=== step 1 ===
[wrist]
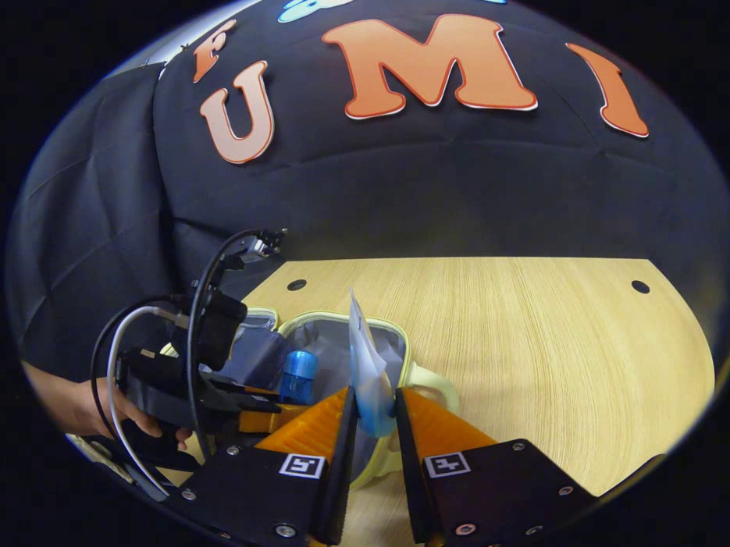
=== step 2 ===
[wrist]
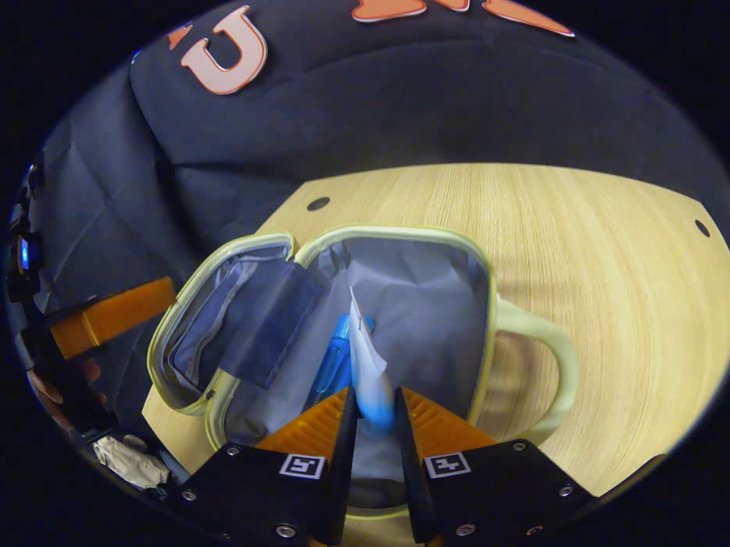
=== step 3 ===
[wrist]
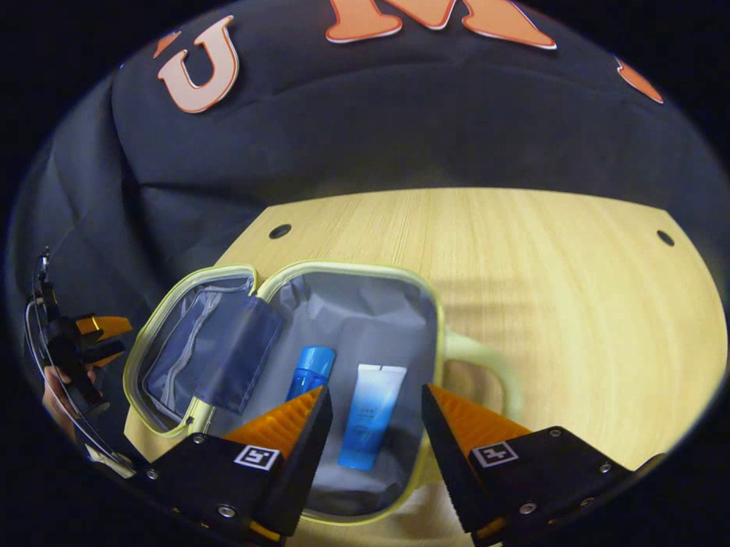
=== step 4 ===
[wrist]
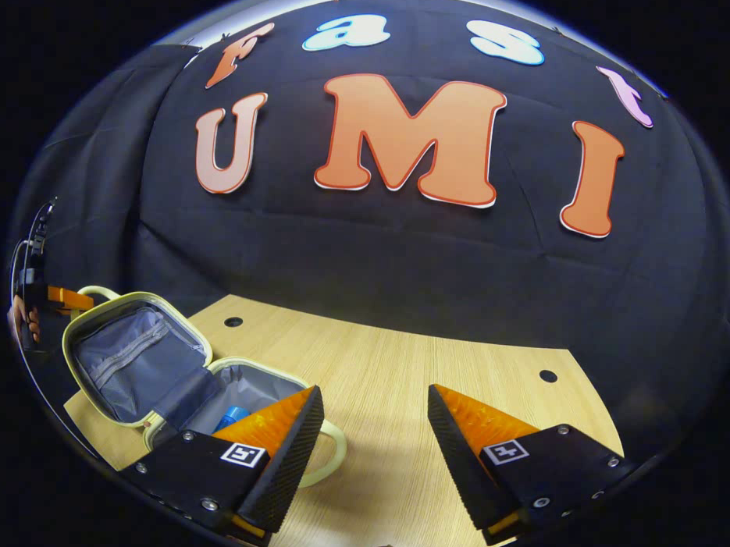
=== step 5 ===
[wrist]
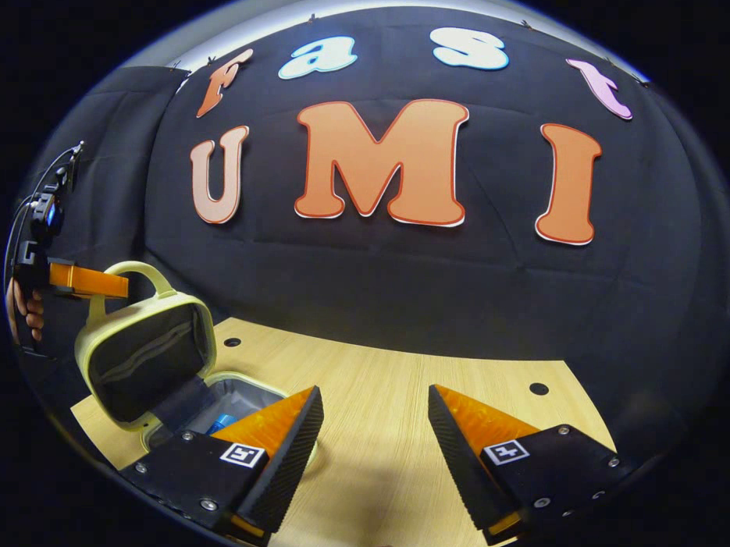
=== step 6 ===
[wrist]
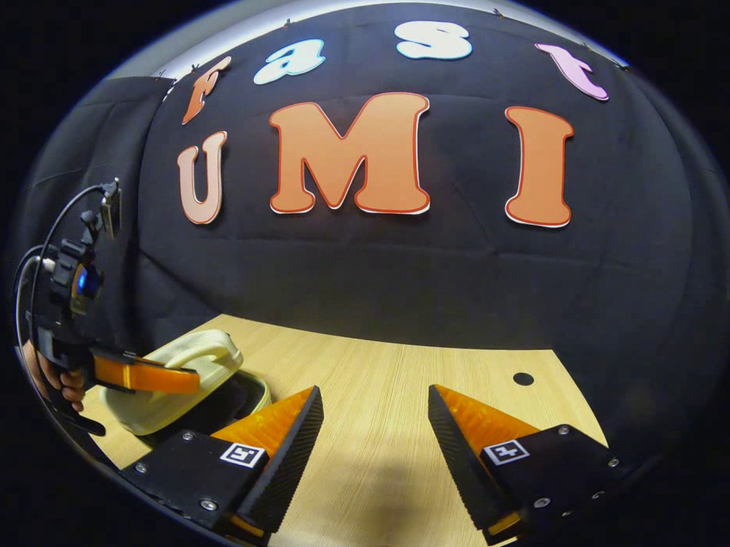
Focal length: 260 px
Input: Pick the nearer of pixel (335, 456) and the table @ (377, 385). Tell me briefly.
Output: Should be pixel (335, 456).
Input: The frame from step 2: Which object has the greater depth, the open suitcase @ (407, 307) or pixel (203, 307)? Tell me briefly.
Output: Pixel (203, 307) is more distant.
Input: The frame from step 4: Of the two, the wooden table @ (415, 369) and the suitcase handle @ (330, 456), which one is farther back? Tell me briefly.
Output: The wooden table.
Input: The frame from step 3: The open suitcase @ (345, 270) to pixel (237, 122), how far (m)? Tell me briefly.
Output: Roughly 0.421 m.
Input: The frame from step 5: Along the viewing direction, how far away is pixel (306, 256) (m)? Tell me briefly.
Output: It's 0.571 m away.
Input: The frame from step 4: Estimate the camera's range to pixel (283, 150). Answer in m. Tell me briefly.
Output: Its depth is about 0.469 m.
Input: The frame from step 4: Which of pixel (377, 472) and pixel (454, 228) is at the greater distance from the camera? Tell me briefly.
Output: I think pixel (454, 228).
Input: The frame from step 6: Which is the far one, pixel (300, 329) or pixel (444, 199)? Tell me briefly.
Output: It's pixel (300, 329).
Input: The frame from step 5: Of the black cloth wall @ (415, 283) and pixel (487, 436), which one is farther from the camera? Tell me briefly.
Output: the black cloth wall @ (415, 283)
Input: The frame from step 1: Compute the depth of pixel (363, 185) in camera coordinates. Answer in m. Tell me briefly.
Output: I'd say 0.493 m.
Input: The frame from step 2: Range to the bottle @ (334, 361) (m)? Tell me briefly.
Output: Around 0.215 m.
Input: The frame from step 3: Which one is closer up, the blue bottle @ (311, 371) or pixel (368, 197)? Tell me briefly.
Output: Going with the blue bottle @ (311, 371).
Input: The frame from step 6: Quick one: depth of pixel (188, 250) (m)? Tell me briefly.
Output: Its depth is about 0.673 m.
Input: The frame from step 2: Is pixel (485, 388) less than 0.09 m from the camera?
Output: No
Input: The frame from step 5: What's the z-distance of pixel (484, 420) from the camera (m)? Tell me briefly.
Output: Approximately 0.091 m.
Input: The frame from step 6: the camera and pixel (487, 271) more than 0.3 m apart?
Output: Yes
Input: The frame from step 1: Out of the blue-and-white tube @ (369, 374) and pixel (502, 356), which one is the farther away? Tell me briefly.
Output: Pixel (502, 356) is the farther one.
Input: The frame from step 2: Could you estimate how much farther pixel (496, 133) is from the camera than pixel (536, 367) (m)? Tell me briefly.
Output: Depth difference is 0.154 m.
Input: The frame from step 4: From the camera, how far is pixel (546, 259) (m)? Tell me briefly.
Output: It's about 0.431 m away.
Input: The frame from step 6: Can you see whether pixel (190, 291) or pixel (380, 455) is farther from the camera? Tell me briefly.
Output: The more distant is pixel (190, 291).
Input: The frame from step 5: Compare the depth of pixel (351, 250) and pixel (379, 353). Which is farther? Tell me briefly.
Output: Probably pixel (379, 353).
